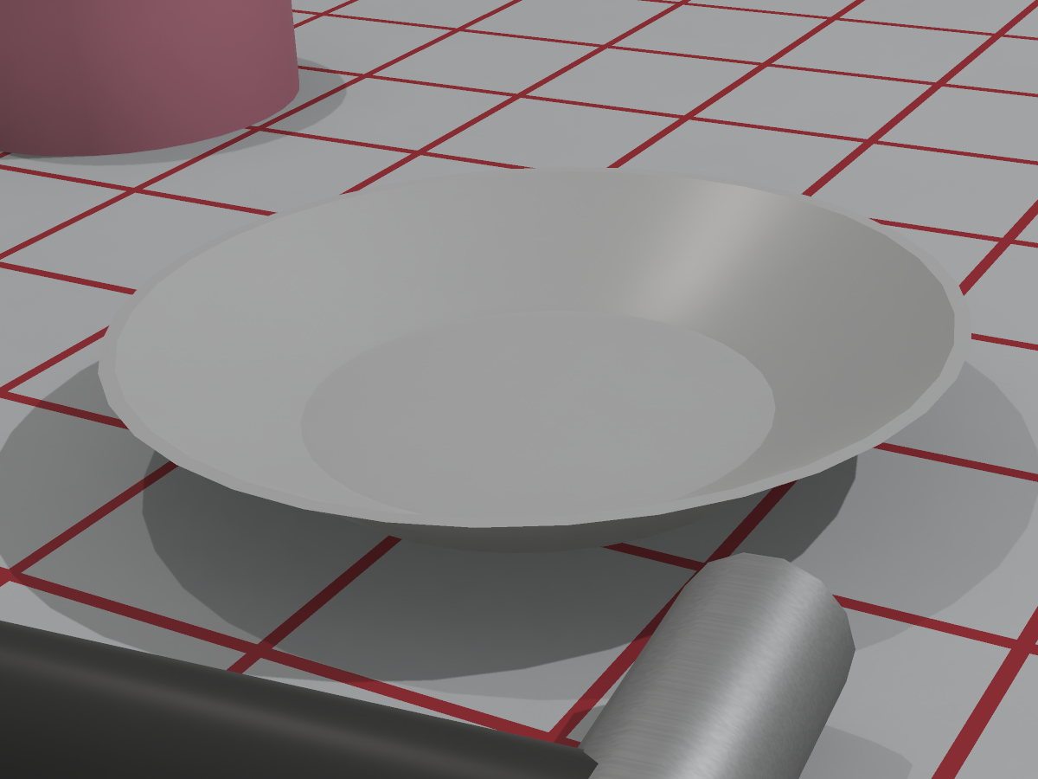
[INFO] 3D distance between the spot at column 798, row 279 and the spot at column 157, row 147: 21 cm.
[INFO] the spot at column 798, row 279 distance from viewpoint: 40 cm.
[INFO] the spot at column 478, row 328 or the spot at column 157, row 147 in front: The spot at column 478, row 328.
[INFO] range to the spot at column 779, row 281: 41 cm.
